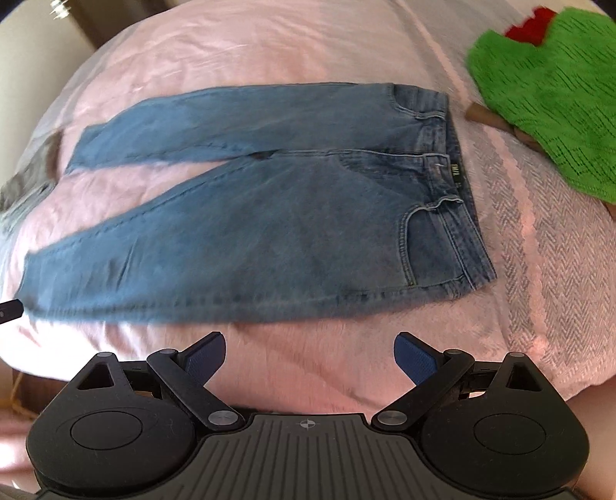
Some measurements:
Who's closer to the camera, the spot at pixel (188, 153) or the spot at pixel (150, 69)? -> The spot at pixel (188, 153).
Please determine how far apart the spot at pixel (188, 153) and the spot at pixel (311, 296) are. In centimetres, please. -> 33.5 centimetres.
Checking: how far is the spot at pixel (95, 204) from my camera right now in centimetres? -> 45.1 centimetres.
